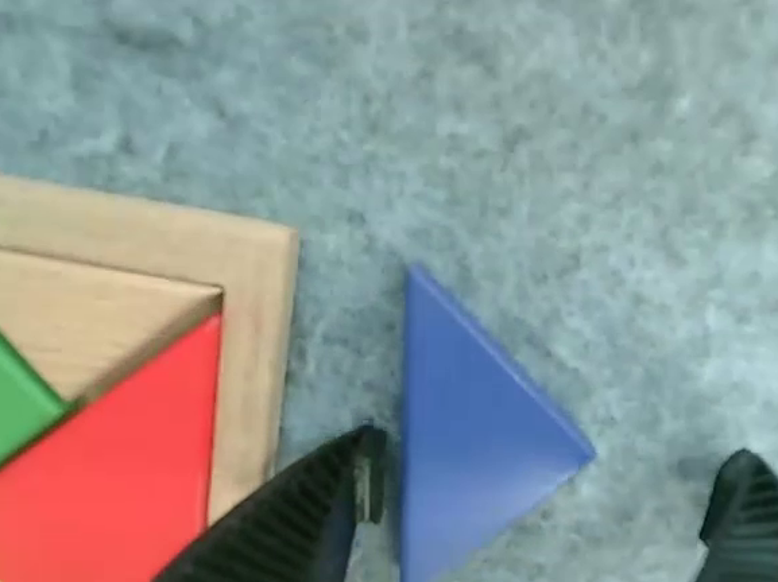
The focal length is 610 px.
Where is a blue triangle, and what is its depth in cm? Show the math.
Location: (491, 447)
Edge pixels: (402, 432), (582, 435)
Apparent size = √((582 - 402)² + (435 - 432)²) = 180 px
Actual size ≈ 3.1 cm
Distance from the camera = focal length × actual size / apparent size = 610 × 3.1 / 180 = 10.5 cm
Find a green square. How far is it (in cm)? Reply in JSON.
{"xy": [18, 404], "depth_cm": 10.4}
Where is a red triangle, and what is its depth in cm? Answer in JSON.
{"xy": [89, 512], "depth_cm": 11.1}
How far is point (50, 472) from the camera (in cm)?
10.8
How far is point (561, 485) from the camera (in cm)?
11.8
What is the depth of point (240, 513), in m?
0.09
